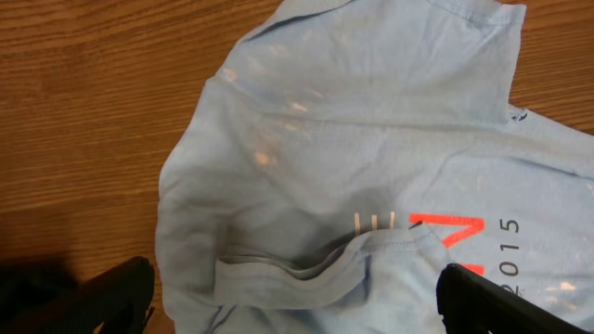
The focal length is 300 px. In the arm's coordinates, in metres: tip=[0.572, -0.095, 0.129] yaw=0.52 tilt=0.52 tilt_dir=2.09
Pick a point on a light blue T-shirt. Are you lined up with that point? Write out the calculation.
Light blue T-shirt: pixel (357, 138)
Where the gripper would land: (295, 223)
Gap right in the image ≈ 0.046 m
Gap up in the image ≈ 0.065 m
Image right, in the arm's axes = (cos(yaw), sin(yaw)) = (cos(0.52), sin(0.52)) = (0.868, 0.497)
Image up, in the arm's axes = (-sin(yaw), cos(yaw)) = (-0.497, 0.868)
Move = gap right × image right + gap up × image up = 0.046 × (0.868, 0.497) + 0.065 × (-0.497, 0.868) = (0.008, 0.079) m
New position = tip + move = (0.572, -0.095) + (0.008, 0.079) = (0.580, -0.016) m
Length of the move = √(0.008² + 0.079²) = 0.079 m
Lined up (within 0.02 m)? 0.079 ≥ 0.02, so no
